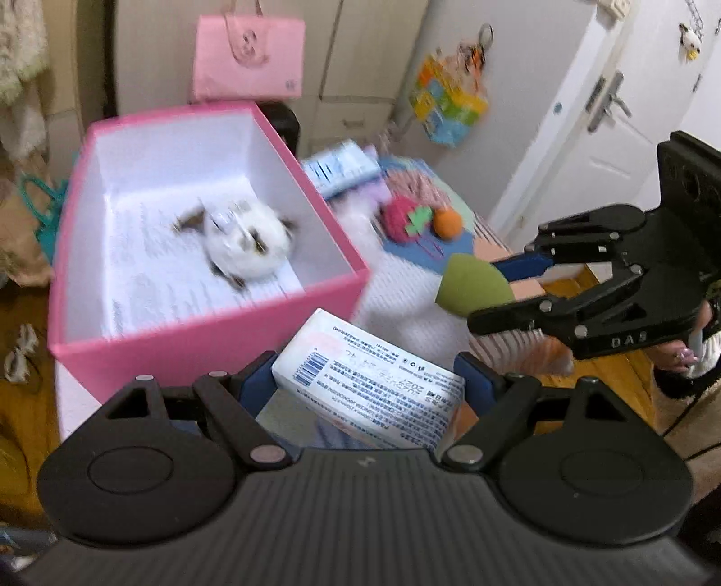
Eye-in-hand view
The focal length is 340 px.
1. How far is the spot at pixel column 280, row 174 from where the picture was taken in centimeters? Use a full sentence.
The z-distance from the camera to the spot at pixel column 280, row 174 is 31.6 cm.
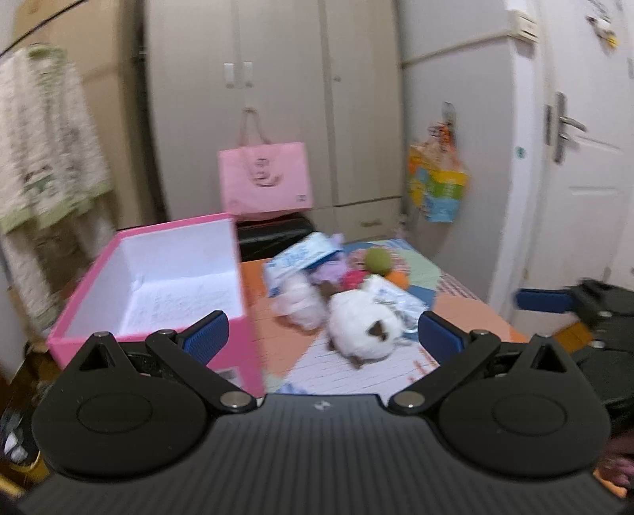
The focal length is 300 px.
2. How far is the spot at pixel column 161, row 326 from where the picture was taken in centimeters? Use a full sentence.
The z-distance from the camera to the spot at pixel column 161, row 326 is 36.7 cm.
